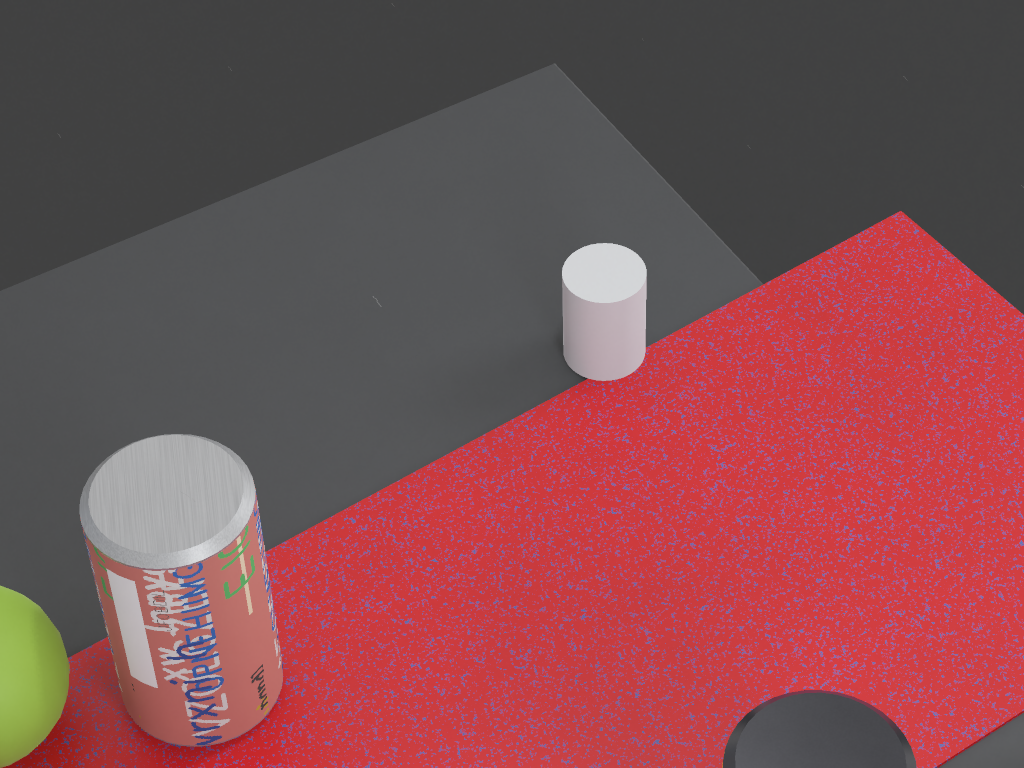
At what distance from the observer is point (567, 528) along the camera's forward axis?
3.613 feet

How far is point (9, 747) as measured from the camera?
992 mm

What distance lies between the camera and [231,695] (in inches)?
39.66

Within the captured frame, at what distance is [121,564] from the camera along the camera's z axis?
0.945 m

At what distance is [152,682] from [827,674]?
27.2cm

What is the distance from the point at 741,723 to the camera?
88.6 centimetres

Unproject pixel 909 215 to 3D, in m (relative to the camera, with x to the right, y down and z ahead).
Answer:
(0.399, -0.169, 2.581)

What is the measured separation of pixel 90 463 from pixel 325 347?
12.2 cm

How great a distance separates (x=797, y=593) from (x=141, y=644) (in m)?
0.278

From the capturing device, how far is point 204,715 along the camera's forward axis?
3.314 ft

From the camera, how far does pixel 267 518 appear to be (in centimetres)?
111.2

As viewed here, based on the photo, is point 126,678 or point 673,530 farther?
point 673,530

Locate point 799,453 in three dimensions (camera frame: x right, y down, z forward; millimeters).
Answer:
(126, 30, 1126)

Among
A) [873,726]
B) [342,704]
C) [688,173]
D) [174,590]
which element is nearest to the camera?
[873,726]

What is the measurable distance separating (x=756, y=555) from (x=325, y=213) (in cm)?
29.1

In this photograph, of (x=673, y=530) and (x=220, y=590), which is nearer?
(x=220, y=590)

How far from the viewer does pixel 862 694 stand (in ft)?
3.407
